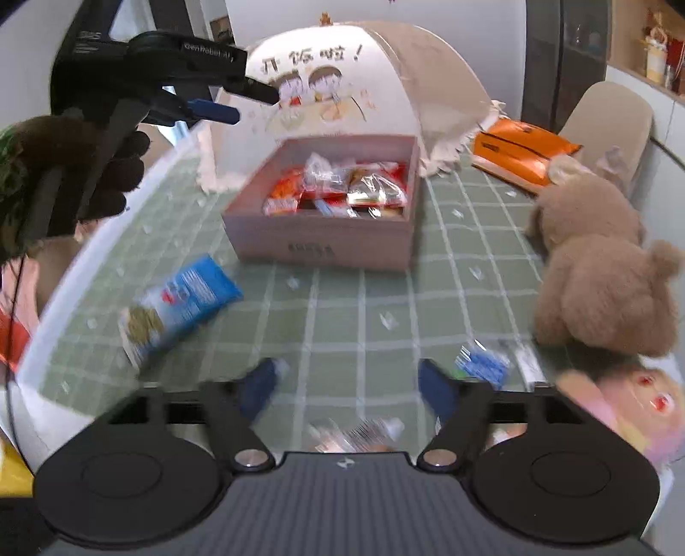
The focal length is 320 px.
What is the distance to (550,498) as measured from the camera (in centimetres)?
3.8

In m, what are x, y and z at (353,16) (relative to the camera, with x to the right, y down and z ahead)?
(0.042, -1.573, 1.333)

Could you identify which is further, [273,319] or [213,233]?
[213,233]

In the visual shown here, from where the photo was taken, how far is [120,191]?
170 mm

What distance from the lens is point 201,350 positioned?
0.287m

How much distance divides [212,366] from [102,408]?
148mm

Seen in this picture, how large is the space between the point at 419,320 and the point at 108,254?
1.654 feet

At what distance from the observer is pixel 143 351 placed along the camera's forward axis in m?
0.273

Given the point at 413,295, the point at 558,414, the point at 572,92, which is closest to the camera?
the point at 558,414

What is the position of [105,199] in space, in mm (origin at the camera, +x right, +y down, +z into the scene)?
(-159, -60, 160)

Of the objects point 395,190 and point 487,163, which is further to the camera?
point 487,163

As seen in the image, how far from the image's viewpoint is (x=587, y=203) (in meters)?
0.227

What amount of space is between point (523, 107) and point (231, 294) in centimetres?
213.8

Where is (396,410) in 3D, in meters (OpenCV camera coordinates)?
(0.038, 0.092, 0.229)

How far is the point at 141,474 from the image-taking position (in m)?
0.043

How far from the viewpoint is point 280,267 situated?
1.136 ft

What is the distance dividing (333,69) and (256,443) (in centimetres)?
53.2

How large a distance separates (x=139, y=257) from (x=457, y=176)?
48.8 centimetres

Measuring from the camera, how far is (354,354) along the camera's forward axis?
10.49 inches

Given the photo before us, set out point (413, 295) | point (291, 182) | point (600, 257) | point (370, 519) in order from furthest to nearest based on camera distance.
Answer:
point (291, 182)
point (413, 295)
point (600, 257)
point (370, 519)

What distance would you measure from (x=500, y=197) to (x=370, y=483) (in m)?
0.425

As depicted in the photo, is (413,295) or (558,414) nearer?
(558,414)

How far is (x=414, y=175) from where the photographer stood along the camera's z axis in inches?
12.88
